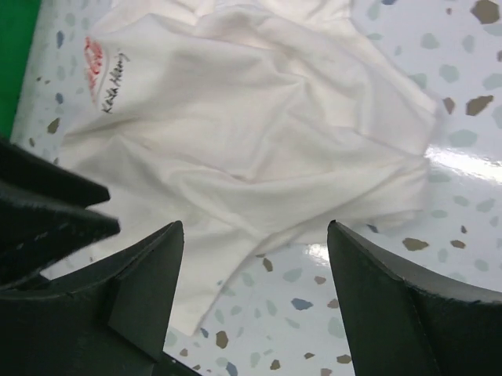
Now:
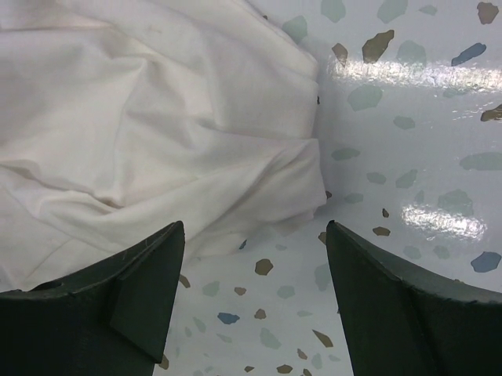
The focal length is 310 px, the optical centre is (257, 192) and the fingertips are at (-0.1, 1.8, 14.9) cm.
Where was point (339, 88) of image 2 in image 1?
[443, 128]
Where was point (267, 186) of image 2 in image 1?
[391, 184]
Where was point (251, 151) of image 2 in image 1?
[386, 156]
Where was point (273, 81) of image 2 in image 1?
[408, 112]
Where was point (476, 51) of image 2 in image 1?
out of view
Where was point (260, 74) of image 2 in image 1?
[401, 104]
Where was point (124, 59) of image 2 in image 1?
[287, 75]
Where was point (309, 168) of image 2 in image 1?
[421, 179]
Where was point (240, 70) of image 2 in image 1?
[388, 98]
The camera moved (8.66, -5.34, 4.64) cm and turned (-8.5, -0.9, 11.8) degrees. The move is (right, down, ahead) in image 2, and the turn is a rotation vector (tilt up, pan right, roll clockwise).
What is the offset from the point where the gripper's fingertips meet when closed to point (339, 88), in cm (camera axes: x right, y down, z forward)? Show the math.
Match in image 1: (443, 128)
Lens distortion: small
With the camera's turn undone = (443, 128) rotated by (8.5, 0.9, -11.8) degrees = (437, 37)
Shift in x = 437 − 339 = 98 px
Pixels from centre = 437 − 257 = 180 px
Depth = (focal length × move right − pixels from centre × move ahead) / shift = (310 × 8.66 − 180 × 4.64) / 98 = (2684.6 − 835.2) / 98 = 1849.4 / 98 = 18.9 cm
Right of the camera = (x − centre x) × depth / focal length = (339 − 257) × 18.9 / 310 = 5.0 cm
Down from the camera = (y − centre y) × depth / focal length = (88 − 192) × 18.9 / 310 = -6.3 cm
Offset = (right, down, depth) − fingertips = (5.0, -6.3, 18.9) − (-0.1, 1.8, 14.9) = (5.1, -8.1, 4.0) cm
Between the fingers? no
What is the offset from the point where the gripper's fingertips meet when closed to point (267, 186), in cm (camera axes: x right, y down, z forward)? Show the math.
Match in image 1: (391, 184)
Lens distortion: small
With the camera's turn undone = (391, 184) rotated by (8.5, 0.9, -11.8) degrees = (390, 109)
Shift in x = 390 − 267 = 123 px
Pixels from centre = 390 − 257 = 133 px
Depth = (focal length × move right − pixels from centre × move ahead) / shift = (310 × 8.66 − 133 × 4.64) / 123 = (2684.6 − 617.12) / 123 = 2067.48 / 123 = 16.8 cm
Right of the camera = (x − centre x) × depth / focal length = (267 − 257) × 16.8 / 310 = 0.5 cm
Down from the camera = (y − centre y) × depth / focal length = (186 − 192) × 16.8 / 310 = -0.3 cm
Offset = (right, down, depth) − fingertips = (0.5, -0.3, 16.8) − (-0.1, 1.8, 14.9) = (0.6, -2.1, 1.9) cm
Between the fingers? no
